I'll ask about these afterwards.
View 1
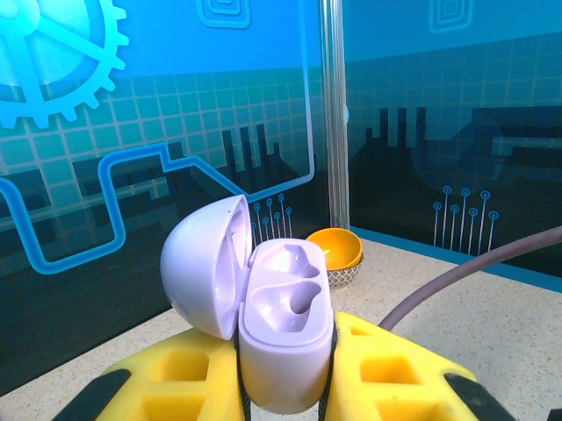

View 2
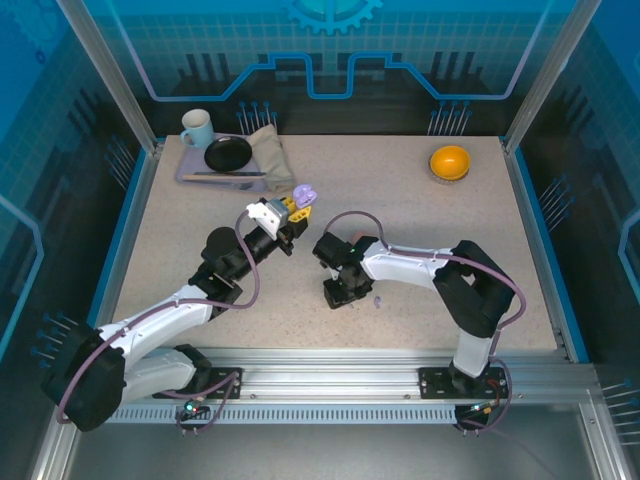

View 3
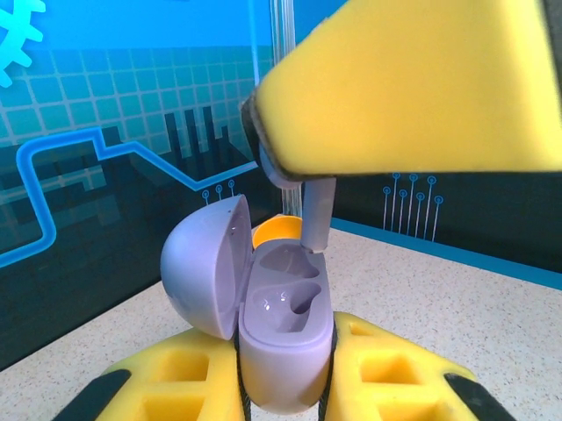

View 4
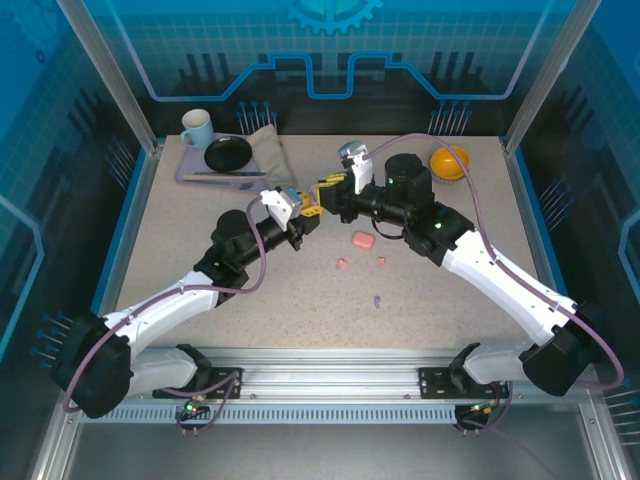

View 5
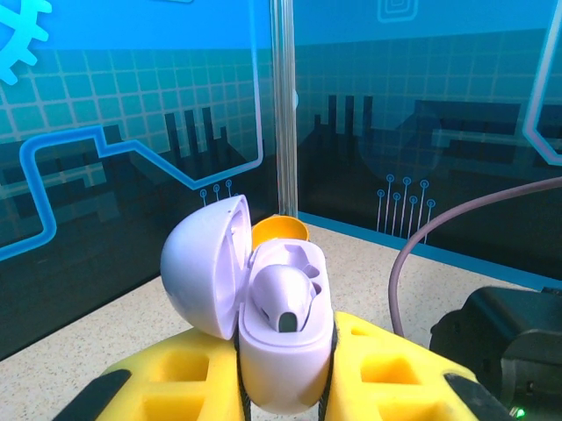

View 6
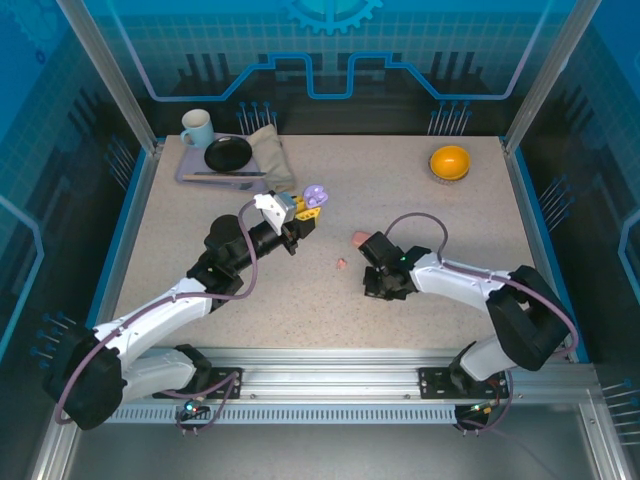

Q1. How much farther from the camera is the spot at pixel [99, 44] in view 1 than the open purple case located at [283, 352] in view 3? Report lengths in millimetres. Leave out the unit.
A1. 419

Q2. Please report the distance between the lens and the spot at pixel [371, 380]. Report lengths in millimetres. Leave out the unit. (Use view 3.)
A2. 74

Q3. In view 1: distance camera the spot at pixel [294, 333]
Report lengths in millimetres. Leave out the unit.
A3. 67

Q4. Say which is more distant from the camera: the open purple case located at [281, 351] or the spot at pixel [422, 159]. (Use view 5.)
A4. spot at pixel [422, 159]

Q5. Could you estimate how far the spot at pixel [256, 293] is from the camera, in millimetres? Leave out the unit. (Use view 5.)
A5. 71

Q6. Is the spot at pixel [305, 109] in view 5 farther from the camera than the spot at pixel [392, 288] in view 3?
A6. Yes

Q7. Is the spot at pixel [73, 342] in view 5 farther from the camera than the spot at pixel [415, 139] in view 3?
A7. Yes

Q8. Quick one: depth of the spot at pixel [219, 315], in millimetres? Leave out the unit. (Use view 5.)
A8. 64

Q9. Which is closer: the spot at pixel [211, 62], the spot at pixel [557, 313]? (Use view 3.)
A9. spot at pixel [557, 313]

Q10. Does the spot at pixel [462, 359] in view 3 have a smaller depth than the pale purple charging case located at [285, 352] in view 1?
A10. No

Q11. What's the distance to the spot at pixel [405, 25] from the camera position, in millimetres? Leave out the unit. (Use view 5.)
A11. 627

